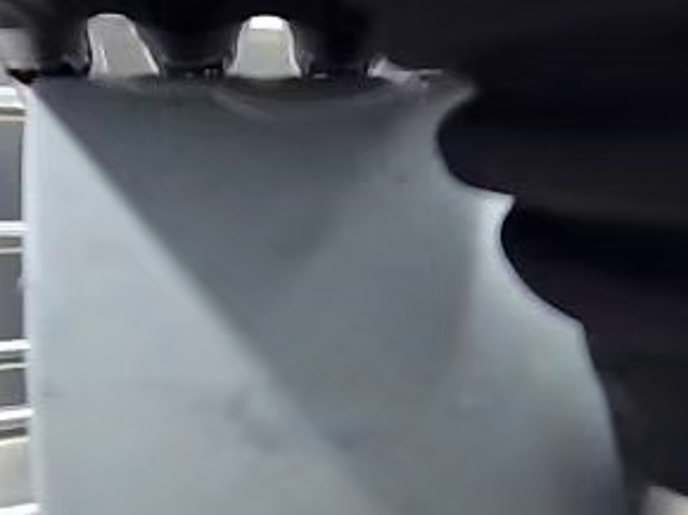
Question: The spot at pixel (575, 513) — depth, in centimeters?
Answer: Estimated at 8.0 cm.

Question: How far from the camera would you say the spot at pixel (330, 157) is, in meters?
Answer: That's 0.081 m.

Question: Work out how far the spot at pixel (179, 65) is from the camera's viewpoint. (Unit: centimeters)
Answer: I'd say 9.0 cm.

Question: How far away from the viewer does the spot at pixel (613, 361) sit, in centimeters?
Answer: Its depth is about 6.9 cm.

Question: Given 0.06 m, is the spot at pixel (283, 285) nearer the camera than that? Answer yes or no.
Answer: no

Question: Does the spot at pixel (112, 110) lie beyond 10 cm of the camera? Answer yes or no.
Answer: no

